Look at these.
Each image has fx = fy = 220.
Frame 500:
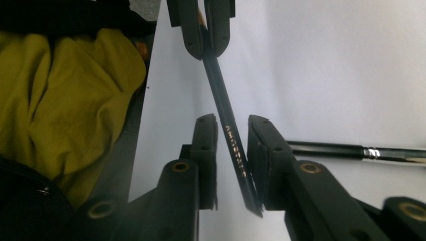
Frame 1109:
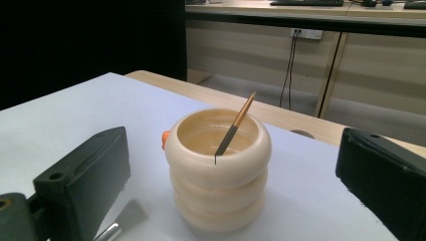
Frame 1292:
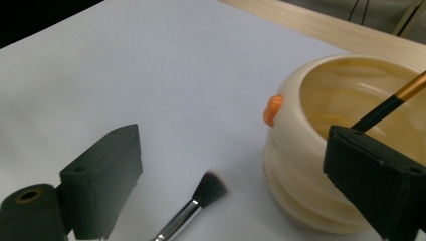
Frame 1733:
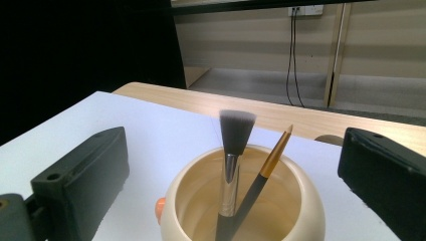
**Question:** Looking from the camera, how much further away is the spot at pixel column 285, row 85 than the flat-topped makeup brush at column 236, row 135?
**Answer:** approximately 1.486 m

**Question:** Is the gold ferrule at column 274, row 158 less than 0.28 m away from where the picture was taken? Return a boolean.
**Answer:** true

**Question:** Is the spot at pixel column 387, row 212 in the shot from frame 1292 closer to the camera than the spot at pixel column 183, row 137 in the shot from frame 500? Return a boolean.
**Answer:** true

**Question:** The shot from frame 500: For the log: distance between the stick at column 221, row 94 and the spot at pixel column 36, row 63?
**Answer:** approximately 0.277 m

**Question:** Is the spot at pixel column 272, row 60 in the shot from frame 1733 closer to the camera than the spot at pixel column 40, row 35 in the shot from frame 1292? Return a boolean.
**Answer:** false

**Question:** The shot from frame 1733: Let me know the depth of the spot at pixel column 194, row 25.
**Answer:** approximately 1.520 m

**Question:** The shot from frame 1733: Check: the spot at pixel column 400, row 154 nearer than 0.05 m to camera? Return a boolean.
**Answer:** false

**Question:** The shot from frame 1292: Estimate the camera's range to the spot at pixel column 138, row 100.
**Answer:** approximately 0.271 m

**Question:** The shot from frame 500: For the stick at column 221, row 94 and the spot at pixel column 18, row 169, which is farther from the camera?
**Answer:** the spot at pixel column 18, row 169

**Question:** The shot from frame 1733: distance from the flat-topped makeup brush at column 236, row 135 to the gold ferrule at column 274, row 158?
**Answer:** approximately 0.030 m

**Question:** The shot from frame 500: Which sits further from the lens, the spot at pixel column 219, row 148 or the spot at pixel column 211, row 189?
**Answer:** the spot at pixel column 219, row 148

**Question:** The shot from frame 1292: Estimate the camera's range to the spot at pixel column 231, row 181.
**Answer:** approximately 0.202 m

